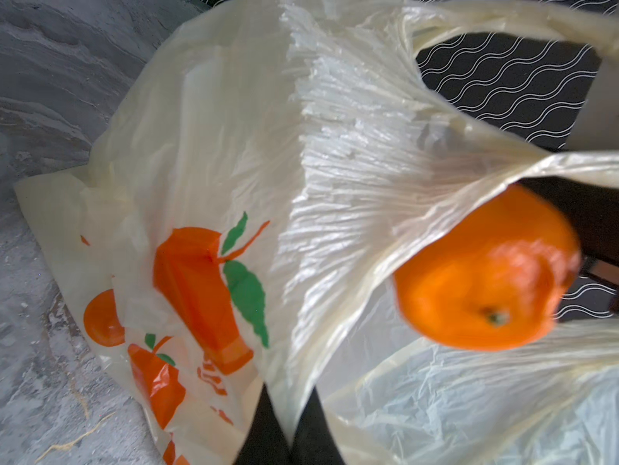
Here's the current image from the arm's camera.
How much depth separates point (424, 184) from point (318, 390) in inches? Answer: 3.2 inches
Report the depth value at point (546, 117). In inches, please. Answer: 23.8 inches
At what distance from the camera does point (22, 325) appear in inches? Answer: 6.9 inches
does point (502, 63) sit closer to the lens than point (289, 234) does Answer: no
